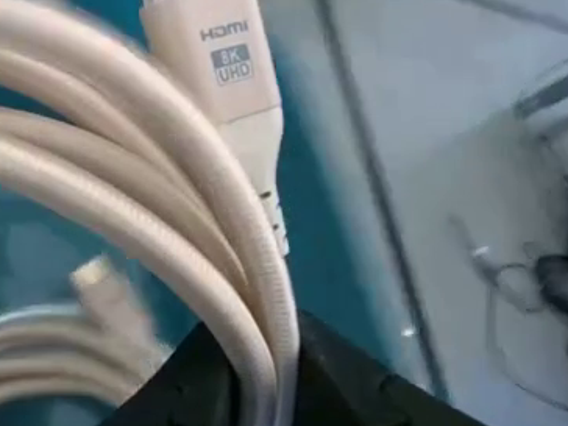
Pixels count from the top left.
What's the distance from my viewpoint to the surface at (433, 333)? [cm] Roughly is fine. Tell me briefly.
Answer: The camera sees the surface at (433, 333) at a depth of 165 centimetres.
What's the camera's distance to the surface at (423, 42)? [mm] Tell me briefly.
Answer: Measured from the camera, the surface at (423, 42) is 2206 millimetres away.
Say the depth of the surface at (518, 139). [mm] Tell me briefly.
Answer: Along the camera's viewing axis, the surface at (518, 139) is 2374 millimetres out.
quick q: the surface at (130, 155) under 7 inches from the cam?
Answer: yes
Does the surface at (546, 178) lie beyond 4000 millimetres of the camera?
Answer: no
